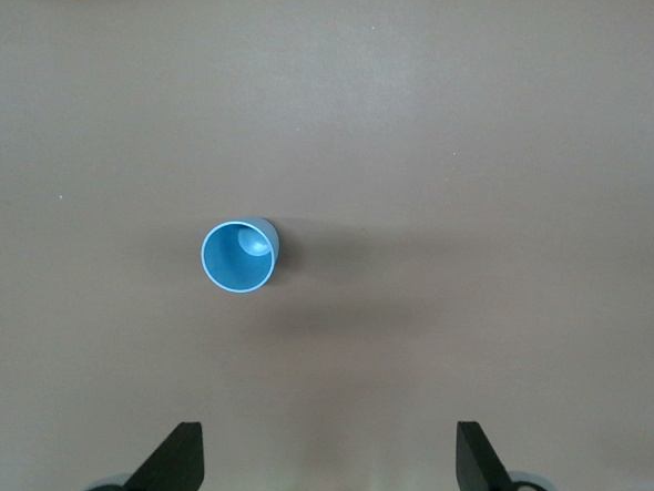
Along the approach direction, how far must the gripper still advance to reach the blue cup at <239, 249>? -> Roughly 387 mm ahead of the tips.
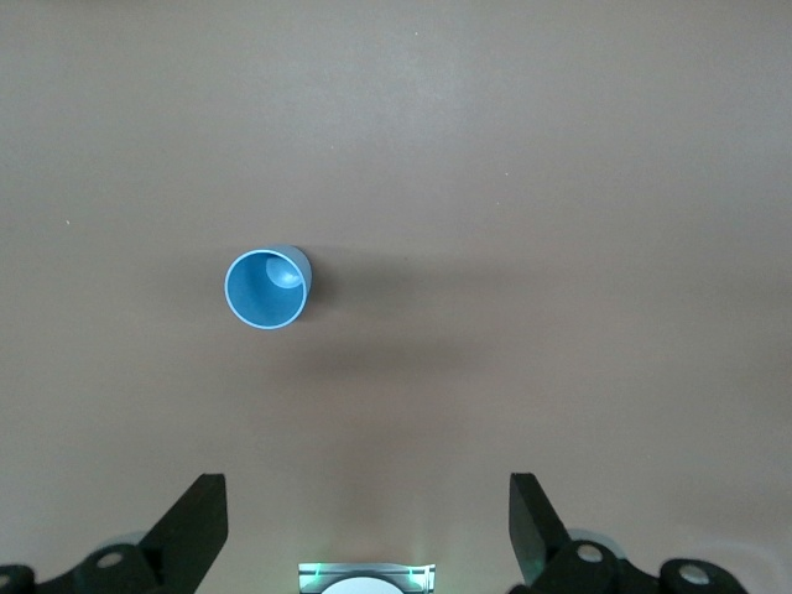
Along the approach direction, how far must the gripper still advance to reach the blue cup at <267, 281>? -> Roughly 387 mm ahead of the tips.
